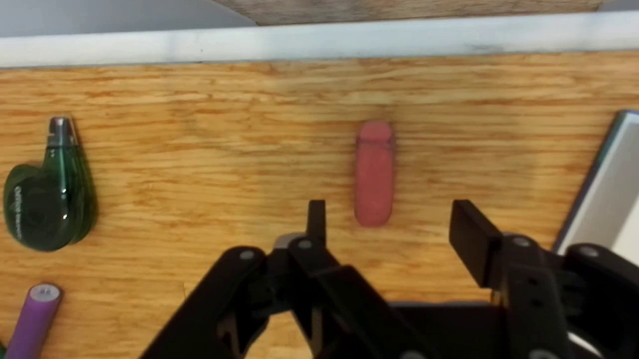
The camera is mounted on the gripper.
For the purple pen and the rubber, whose distance to the camera is larger? Answer: Seen from the camera, of the purple pen and the rubber the further one is the purple pen.
Would you mind estimating how wide the rubber is? Answer: From the image, the width of the rubber is estimated at 2.0 cm.
The rubber, length end to end? Answer: The length of the rubber is about 5.7 cm.
Q: distance between the purple pen at (37, 318) and the rubber at (375, 174)? Answer: distance from the purple pen to the rubber is roughly 25.4 cm
